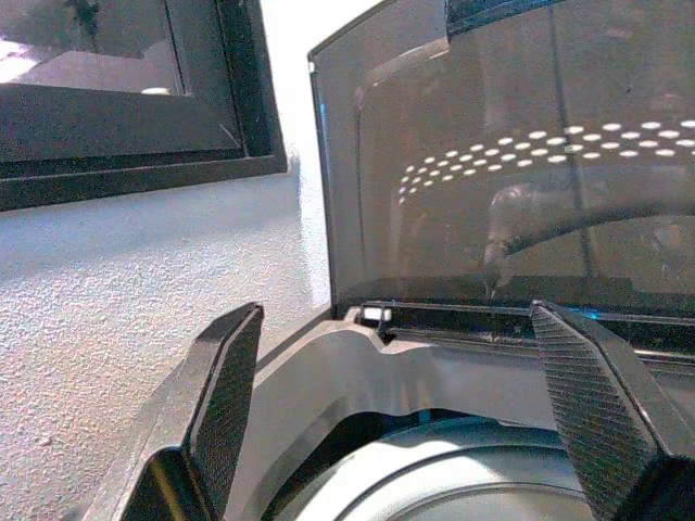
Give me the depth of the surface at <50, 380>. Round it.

about 0.36m

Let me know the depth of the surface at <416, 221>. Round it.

about 0.40m

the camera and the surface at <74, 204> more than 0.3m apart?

yes

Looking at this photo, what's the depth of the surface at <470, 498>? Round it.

about 0.41m

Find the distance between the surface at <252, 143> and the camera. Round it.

about 0.59m

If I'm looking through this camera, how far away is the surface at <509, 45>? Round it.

about 0.33m

